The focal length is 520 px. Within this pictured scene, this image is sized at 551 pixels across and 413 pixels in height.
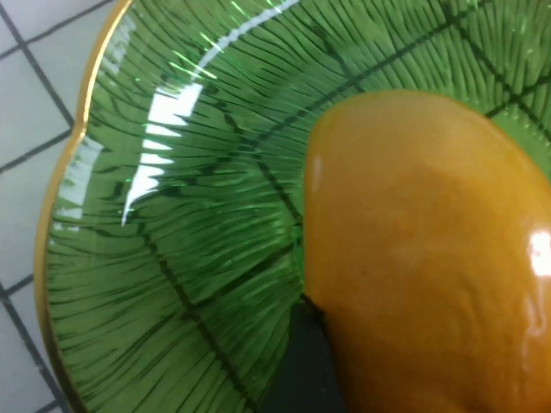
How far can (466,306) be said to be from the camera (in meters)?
0.093

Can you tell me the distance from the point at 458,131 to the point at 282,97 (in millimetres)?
108

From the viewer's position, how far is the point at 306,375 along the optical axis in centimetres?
8.8

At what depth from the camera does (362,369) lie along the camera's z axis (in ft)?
0.320

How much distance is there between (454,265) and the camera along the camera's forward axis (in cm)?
9.5

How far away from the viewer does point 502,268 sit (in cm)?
9.3

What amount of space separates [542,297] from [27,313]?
0.546ft

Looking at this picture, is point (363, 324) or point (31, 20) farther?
point (31, 20)

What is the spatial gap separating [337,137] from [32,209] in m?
0.135

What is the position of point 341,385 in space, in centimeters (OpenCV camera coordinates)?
(1.2, 3.4, 9.9)

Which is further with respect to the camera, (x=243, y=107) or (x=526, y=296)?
(x=243, y=107)

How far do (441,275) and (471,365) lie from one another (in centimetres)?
1.6

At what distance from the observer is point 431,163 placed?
103 millimetres

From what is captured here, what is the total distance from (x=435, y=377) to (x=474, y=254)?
0.023 metres

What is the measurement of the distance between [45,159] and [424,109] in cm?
15.3

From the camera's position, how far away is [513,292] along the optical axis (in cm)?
9.1

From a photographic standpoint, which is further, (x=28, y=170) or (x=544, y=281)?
(x=28, y=170)

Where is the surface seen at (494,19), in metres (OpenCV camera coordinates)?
(0.087, -0.075, 0.213)

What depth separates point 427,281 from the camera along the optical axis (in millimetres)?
95

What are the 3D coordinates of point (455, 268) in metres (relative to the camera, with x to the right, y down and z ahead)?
(0.032, 0.011, 0.095)

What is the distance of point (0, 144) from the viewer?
0.666ft
